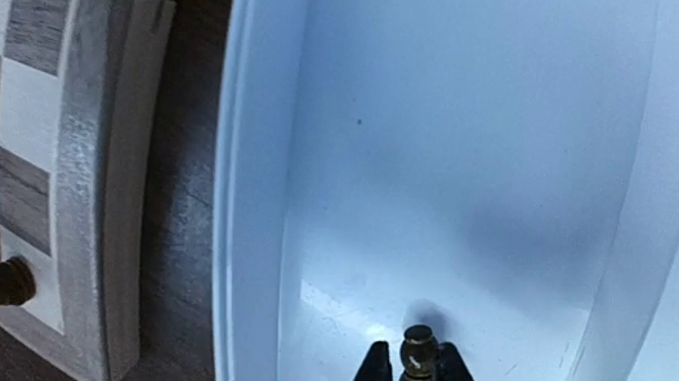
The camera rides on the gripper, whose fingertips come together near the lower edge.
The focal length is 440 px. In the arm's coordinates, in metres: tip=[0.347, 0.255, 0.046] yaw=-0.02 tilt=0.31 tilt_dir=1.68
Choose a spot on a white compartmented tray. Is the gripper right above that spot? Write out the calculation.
White compartmented tray: pixel (516, 120)
Spot straight below the gripper: (416, 300)
Error right in the image: about 0.028 m
Error up in the image: about 0.054 m
Image right, in the arm's axes = (cos(yaw), sin(yaw)) = (cos(-0.02), sin(-0.02)) = (1.000, -0.020)
Image up, in the arm's axes = (-sin(yaw), cos(yaw)) = (0.020, 1.000)
Move = error right * image right + error up * image up = 0.028 * (1.000, -0.020) + 0.054 * (0.020, 1.000) = (0.029, 0.053) m
New position = tip + move = (0.347, 0.255) + (0.029, 0.053) = (0.376, 0.308) m
Length of the move = sqrt(0.029^2 + 0.053^2) = 0.060 m
Lined up (within 0.02 m)? 0.060 >= 0.02, so no
